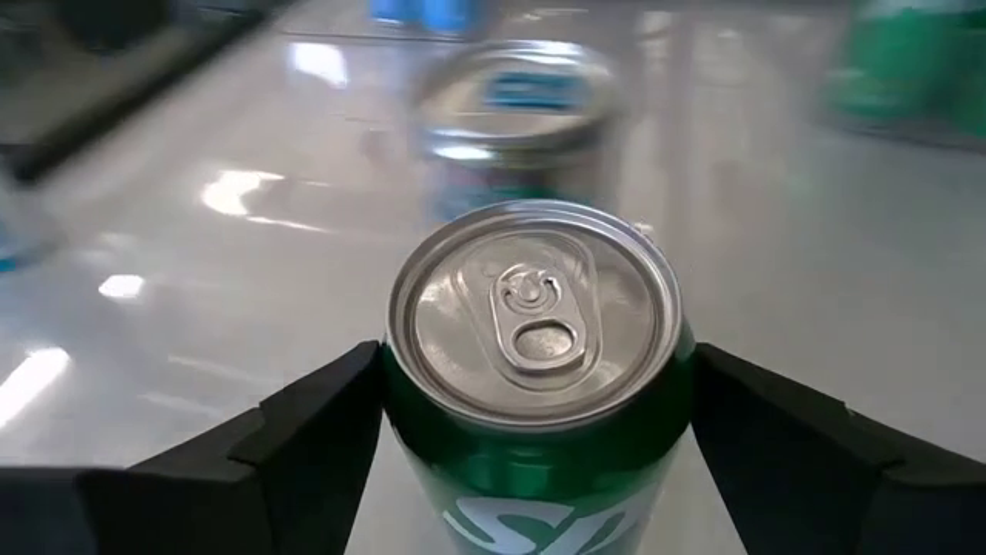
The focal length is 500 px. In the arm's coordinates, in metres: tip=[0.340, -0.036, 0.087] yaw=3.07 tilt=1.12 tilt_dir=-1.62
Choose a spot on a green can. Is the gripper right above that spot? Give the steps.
Green can: at (533, 363)
Going straight down, the gripper lands at: (543, 369)
Gap right in the picture: about -0.002 m
Gap up in the picture: about -0.014 m
Picture right, in the arm's axes = (cos(yaw), sin(yaw)) = (cos(3.07), sin(3.07)) = (-0.997, 0.072)
Picture up, in the arm's axes = (-sin(yaw), cos(yaw)) = (-0.072, -0.997)
Move = gap right * picture right + gap up * picture up = -0.002 * (-0.997, 0.072) + (-0.014) * (-0.072, -0.997) = (0.003, 0.014) m
Goal = tip + move = (0.340, -0.036) + (0.003, 0.014) = (0.343, -0.022) m
Length of the move = sqrt(0.003^2 + 0.014^2) = 0.014 m
Lined up (within 0.02 m)? 0.014 < 0.02, so yes
